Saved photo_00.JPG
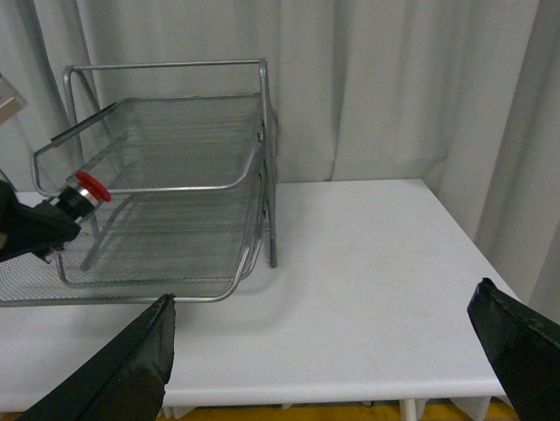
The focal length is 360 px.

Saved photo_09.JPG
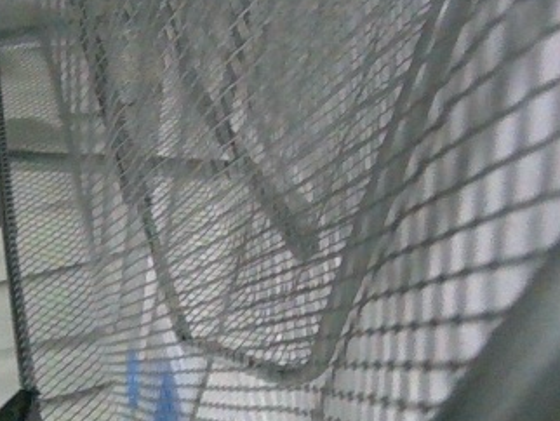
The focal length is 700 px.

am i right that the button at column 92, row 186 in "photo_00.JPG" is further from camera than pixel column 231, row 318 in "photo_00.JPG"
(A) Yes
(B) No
(B)
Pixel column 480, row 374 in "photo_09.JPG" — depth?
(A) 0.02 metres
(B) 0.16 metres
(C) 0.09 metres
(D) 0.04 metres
(C)
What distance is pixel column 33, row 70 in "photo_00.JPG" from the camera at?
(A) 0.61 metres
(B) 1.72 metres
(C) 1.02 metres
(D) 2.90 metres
(A)
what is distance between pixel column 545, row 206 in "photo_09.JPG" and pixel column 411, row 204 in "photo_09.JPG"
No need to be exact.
0.03 metres
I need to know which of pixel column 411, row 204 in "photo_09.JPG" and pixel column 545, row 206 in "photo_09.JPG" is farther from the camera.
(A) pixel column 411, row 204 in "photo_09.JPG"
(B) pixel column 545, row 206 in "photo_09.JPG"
(A)
